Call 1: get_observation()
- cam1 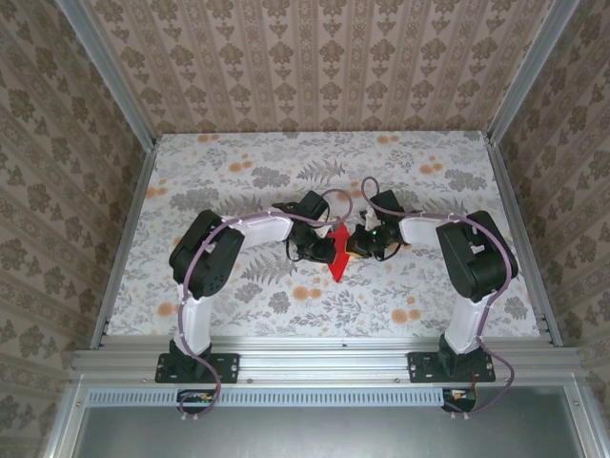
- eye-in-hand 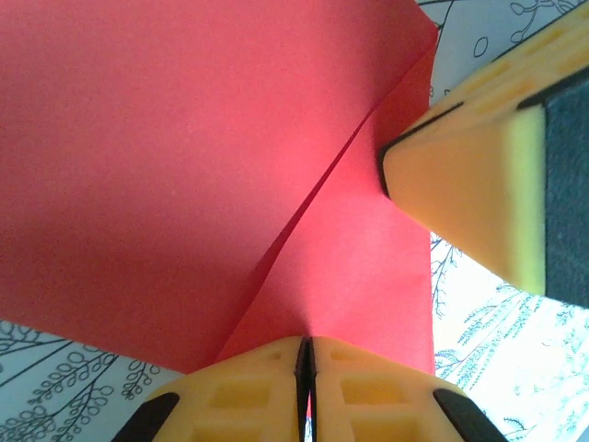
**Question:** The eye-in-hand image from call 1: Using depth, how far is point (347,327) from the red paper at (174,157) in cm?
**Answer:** approximately 6.3 cm

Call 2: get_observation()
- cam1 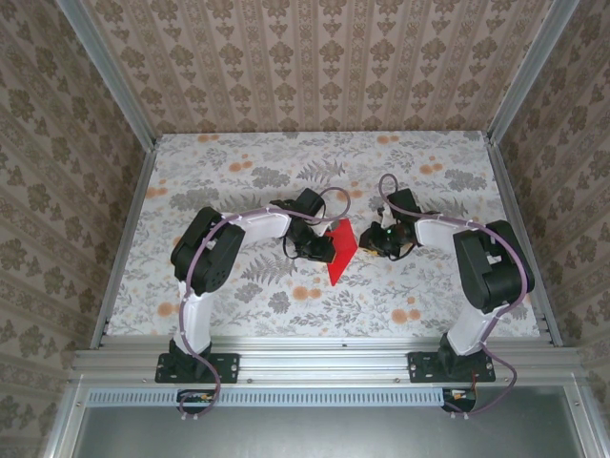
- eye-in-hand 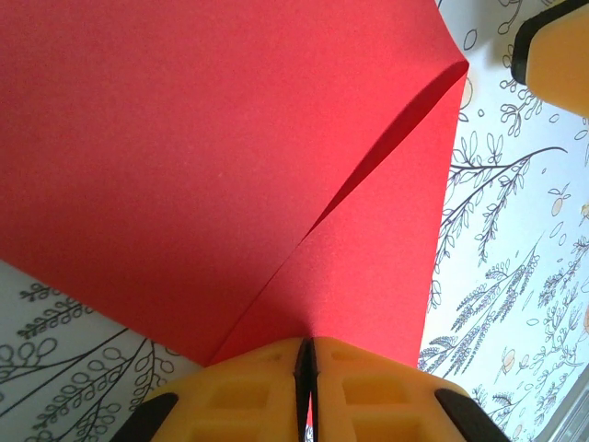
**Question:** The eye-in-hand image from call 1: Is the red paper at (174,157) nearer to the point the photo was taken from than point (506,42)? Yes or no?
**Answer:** yes

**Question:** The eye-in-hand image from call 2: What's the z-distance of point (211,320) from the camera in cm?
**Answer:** approximately 7.5 cm

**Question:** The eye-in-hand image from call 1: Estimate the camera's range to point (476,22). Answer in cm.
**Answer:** approximately 9.4 cm

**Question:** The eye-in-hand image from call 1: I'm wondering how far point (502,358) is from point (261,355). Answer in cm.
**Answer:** approximately 12.0 cm

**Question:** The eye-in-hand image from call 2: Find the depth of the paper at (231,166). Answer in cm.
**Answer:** approximately 6.9 cm

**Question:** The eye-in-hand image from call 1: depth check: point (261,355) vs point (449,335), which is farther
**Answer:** point (449,335)

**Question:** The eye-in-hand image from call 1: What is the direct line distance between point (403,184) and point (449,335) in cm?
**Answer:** approximately 7.0 cm

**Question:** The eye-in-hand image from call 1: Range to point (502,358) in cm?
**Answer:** approximately 14.8 cm

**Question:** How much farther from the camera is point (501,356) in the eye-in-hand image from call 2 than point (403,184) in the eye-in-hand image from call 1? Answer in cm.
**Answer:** 8.1 cm

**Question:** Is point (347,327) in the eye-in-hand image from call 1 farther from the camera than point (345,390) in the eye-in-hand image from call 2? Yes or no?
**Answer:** yes

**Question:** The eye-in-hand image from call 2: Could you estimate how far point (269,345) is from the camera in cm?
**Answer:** approximately 8.3 cm

